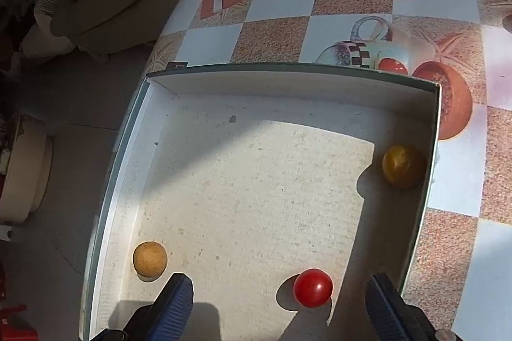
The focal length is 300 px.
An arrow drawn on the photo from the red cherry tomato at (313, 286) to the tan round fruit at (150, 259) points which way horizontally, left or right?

Left

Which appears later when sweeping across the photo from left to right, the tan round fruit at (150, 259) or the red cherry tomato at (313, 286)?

The red cherry tomato

